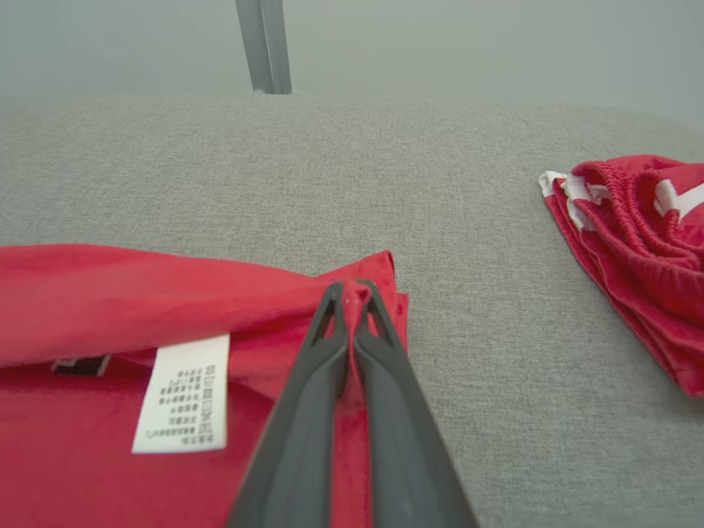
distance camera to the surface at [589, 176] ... 22.8 cm.
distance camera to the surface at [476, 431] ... 15.7 cm.
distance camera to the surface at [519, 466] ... 15.0 cm.
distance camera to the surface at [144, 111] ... 33.7 cm.
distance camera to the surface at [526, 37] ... 57.0 cm.
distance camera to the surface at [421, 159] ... 28.2 cm.
